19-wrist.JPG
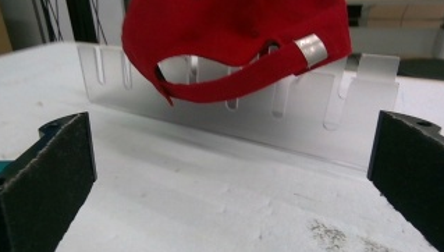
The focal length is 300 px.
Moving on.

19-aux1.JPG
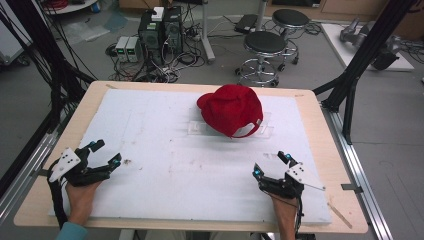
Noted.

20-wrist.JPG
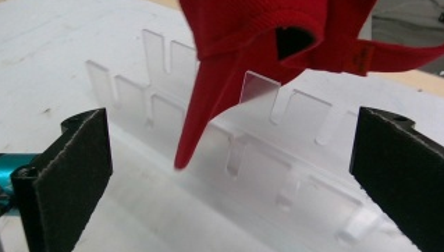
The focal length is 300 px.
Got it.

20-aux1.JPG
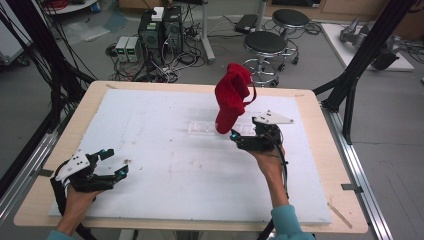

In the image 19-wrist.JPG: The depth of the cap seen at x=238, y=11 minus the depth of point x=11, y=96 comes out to -5.4 inches.
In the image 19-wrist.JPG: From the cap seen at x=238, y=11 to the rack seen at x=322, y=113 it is 3.8 inches.
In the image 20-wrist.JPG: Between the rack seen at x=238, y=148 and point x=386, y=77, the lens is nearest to the rack seen at x=238, y=148.
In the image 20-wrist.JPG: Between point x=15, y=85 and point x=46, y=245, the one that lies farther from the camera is point x=15, y=85.
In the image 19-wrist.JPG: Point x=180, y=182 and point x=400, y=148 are 5.9 inches apart.
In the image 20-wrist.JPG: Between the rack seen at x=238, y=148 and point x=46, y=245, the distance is 5.4 inches.
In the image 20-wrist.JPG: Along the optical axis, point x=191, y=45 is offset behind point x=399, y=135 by 11.4 inches.
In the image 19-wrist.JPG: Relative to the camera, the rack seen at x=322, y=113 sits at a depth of 8.5 inches.
